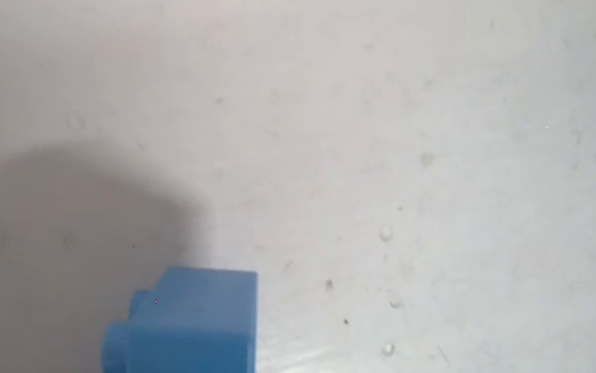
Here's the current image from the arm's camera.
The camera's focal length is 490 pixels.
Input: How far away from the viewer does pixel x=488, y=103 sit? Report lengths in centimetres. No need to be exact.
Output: 15
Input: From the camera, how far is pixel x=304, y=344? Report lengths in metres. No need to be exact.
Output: 0.13
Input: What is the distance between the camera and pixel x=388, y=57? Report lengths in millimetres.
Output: 130
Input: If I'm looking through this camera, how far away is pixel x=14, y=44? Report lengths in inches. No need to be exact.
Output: 3
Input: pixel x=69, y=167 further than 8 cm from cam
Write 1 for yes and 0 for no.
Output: 1
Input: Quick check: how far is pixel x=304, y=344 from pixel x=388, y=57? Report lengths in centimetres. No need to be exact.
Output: 7
